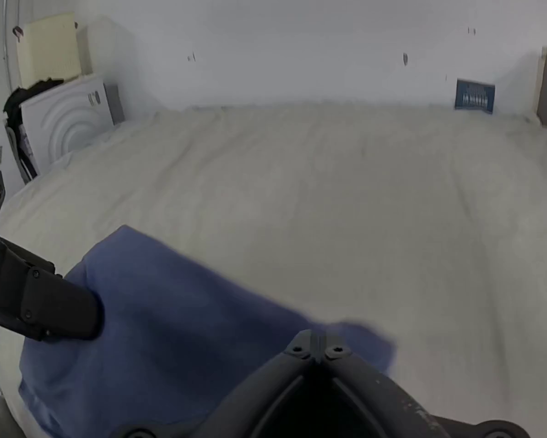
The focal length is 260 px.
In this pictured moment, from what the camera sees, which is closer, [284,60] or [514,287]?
[514,287]

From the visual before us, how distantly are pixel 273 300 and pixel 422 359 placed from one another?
0.445 feet

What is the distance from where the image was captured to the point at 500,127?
0.526m

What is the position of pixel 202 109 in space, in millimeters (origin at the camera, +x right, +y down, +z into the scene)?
(-322, -467, 1054)

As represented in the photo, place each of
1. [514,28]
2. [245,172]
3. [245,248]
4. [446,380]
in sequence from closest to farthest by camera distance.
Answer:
[446,380]
[245,248]
[245,172]
[514,28]

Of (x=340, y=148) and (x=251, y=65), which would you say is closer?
(x=340, y=148)

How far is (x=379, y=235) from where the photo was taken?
0.266 meters

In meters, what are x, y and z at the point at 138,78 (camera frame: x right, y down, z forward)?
(-0.820, -0.795, 1.261)

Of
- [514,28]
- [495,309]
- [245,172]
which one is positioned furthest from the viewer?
[514,28]

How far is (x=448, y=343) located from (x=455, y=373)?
0.027 metres

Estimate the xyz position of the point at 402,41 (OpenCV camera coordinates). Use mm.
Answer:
(465, -701, 768)

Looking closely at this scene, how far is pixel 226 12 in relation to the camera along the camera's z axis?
0.923 meters

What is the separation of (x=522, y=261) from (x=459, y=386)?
16.6 centimetres

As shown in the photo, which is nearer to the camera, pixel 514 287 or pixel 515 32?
pixel 514 287

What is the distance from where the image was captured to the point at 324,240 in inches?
10.86

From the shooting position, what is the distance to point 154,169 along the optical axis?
0.516 metres

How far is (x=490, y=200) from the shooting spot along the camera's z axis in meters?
0.271

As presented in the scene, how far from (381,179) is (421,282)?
19.1 centimetres

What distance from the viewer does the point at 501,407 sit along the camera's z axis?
0.326 feet

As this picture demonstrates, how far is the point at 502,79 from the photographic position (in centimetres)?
66.2

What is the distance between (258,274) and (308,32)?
103.1 centimetres

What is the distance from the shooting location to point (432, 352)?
156 mm

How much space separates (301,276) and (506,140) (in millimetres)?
602
